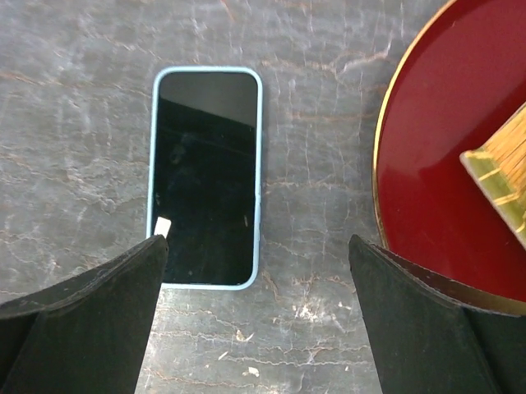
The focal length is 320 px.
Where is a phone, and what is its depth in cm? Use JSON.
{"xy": [205, 143], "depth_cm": 21.8}
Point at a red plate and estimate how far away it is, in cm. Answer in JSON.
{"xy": [457, 85], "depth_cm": 21.8}
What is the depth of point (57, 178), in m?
0.23
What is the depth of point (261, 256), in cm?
22.3
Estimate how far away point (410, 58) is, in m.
0.20
